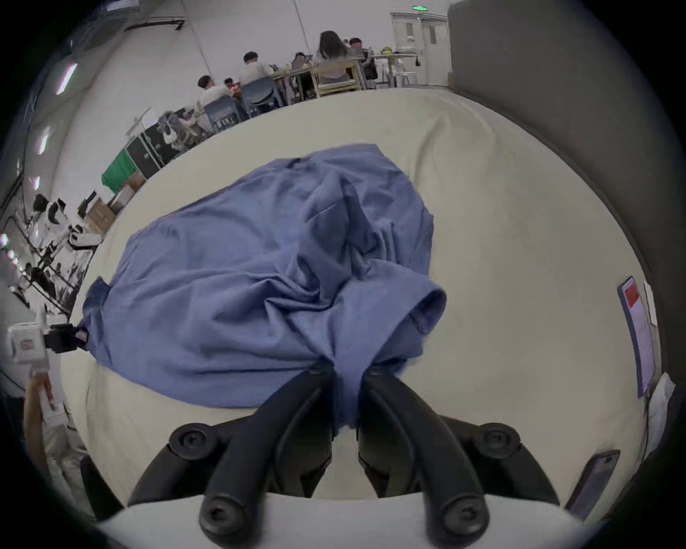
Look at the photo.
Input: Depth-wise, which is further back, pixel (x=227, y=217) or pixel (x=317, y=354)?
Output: pixel (x=227, y=217)
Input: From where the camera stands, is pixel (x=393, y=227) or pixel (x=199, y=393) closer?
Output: pixel (x=199, y=393)
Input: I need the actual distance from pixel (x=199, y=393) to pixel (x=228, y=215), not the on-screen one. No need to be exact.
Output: 18cm
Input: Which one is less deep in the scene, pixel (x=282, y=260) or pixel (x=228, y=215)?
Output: pixel (x=282, y=260)
